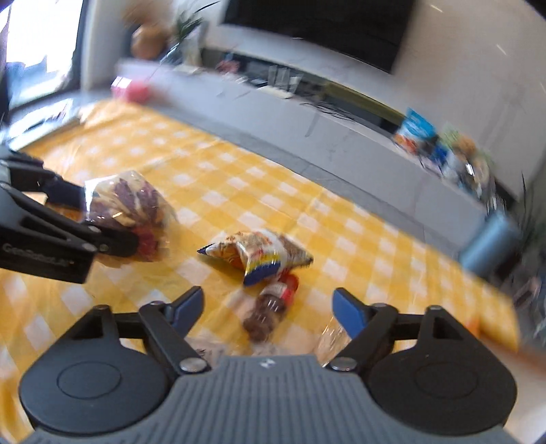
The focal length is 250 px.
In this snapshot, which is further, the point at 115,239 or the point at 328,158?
the point at 328,158

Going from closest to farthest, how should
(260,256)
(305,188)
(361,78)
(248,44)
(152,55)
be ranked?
(260,256)
(305,188)
(361,78)
(248,44)
(152,55)

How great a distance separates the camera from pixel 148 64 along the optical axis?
5.091 ft

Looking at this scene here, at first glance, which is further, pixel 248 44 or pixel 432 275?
pixel 248 44

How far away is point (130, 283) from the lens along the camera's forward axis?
220 millimetres

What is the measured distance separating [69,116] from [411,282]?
28.52 inches

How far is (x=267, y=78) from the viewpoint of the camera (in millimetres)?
1503

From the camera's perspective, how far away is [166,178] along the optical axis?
355 mm

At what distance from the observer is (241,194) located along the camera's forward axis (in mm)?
374

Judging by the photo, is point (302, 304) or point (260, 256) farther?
point (302, 304)

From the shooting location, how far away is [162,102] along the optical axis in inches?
65.71

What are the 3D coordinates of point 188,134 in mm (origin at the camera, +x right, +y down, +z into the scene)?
(-167, -197, 482)

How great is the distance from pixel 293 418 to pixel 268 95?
1.54 m

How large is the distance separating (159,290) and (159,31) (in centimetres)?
218.0

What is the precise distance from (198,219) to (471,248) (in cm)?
146.2

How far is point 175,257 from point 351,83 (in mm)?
1522

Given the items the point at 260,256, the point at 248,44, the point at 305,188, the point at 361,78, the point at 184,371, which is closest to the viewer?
the point at 184,371

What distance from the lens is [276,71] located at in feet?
4.70

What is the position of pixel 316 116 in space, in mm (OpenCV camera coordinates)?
(254, -620, 1295)

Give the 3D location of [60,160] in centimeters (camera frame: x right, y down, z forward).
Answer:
(-36.4, -12.2, 32.3)

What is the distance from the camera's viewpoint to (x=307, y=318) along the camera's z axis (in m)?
0.25

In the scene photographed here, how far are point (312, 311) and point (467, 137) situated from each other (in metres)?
1.55

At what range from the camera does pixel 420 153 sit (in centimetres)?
131.5
